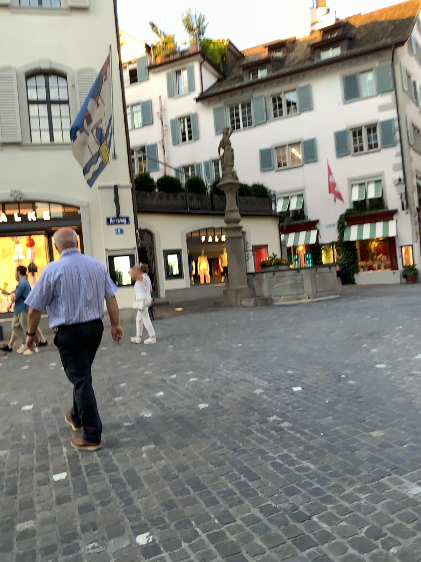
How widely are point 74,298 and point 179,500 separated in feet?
5.37

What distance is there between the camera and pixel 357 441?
324 centimetres

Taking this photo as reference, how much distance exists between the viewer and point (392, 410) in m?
3.79

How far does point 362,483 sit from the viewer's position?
8.78ft

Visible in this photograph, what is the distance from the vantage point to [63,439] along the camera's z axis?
384cm

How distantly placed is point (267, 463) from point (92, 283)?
1.81m

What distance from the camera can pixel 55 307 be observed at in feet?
11.6

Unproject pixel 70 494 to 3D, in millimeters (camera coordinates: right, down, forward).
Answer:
(-852, 1338, 2857)

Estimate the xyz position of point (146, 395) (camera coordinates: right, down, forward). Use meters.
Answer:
(-0.64, 1.24, 4.80)

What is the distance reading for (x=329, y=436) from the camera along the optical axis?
132 inches

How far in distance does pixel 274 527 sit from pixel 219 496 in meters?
0.42

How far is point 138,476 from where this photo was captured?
9.87ft

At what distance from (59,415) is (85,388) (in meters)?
1.16

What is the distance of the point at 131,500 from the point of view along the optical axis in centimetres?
272

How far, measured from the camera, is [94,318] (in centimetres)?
358

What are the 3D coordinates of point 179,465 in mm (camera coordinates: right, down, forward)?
(-197, 1265, 3104)
